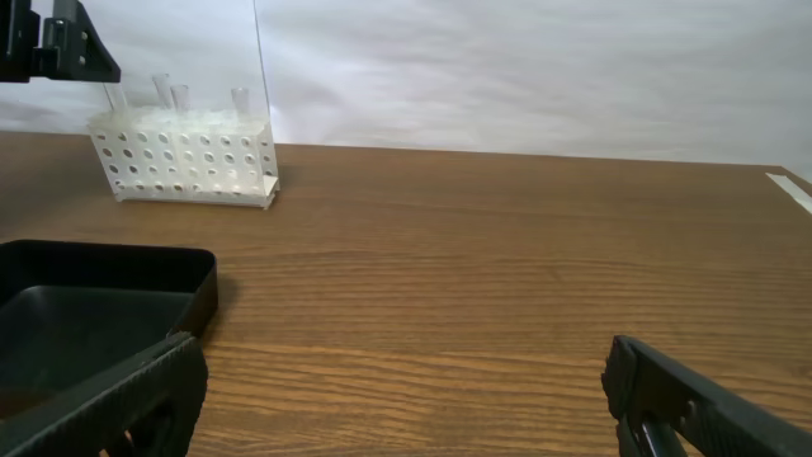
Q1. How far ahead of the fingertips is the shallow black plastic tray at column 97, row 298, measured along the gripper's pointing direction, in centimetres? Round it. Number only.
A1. 20

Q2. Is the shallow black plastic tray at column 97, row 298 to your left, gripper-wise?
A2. Yes.

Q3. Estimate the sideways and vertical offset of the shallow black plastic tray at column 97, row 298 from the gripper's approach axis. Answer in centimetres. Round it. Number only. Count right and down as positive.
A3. (-26, 14)

